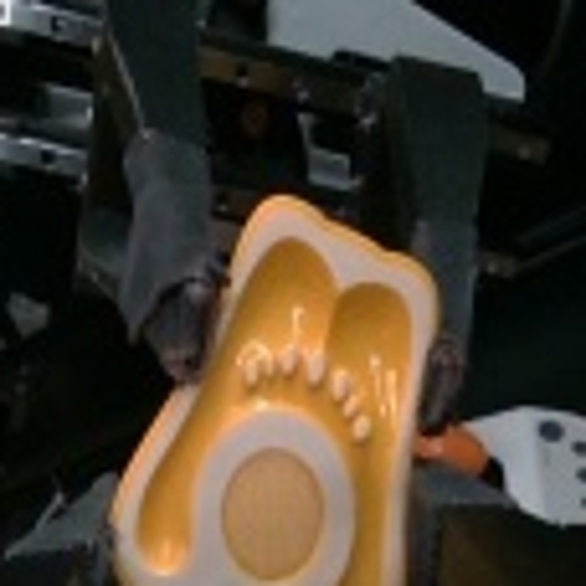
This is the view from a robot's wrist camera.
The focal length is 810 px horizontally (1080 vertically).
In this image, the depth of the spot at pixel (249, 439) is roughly 122mm.
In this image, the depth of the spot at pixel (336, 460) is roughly 122mm.
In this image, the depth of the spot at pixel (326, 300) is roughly 131mm.
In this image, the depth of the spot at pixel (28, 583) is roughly 98mm.
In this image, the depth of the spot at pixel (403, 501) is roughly 127mm.
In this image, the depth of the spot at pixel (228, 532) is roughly 122mm.
